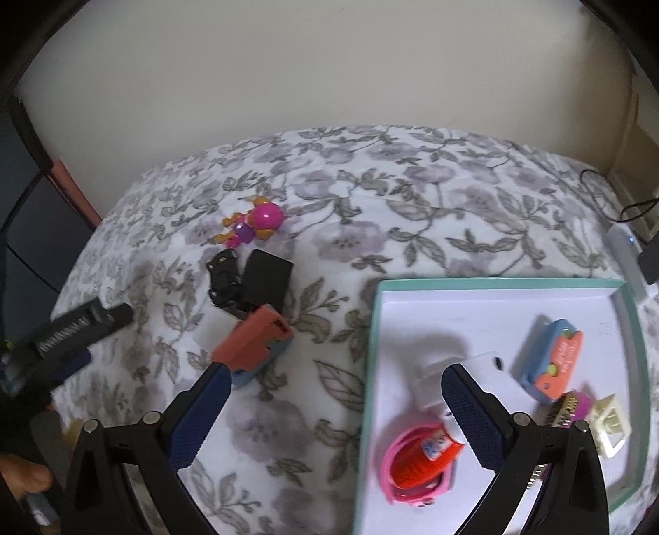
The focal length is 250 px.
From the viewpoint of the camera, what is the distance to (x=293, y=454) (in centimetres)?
16.6

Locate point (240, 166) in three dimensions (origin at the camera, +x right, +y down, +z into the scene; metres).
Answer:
(-0.173, -0.229, 0.407)

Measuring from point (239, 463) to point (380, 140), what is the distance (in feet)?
1.52

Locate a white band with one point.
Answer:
(482, 373)

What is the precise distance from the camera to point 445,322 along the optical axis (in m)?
0.19

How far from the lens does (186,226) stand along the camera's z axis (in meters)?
0.35

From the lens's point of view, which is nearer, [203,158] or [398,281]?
[398,281]

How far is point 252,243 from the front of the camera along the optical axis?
289 mm

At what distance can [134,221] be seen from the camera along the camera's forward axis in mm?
424

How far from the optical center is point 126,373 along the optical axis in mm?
228

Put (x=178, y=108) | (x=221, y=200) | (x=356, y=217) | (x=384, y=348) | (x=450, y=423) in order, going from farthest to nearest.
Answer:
(x=178, y=108) → (x=221, y=200) → (x=356, y=217) → (x=384, y=348) → (x=450, y=423)

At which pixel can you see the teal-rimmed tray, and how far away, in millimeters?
(439, 315), 198 millimeters

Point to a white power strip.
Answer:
(626, 255)

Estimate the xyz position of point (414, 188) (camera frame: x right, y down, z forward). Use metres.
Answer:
(0.098, -0.125, 0.282)

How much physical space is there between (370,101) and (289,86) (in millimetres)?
163

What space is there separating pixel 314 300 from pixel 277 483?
0.542 ft

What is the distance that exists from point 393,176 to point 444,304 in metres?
0.19

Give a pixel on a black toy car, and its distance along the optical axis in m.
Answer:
(223,276), 0.235 m

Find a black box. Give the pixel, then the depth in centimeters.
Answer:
[266,282], 21.4 centimeters

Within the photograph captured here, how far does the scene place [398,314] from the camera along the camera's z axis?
207mm

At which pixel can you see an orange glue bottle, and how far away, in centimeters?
[424,459], 12.0 centimeters

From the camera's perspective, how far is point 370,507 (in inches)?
5.22

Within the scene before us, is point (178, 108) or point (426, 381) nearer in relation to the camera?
point (426, 381)
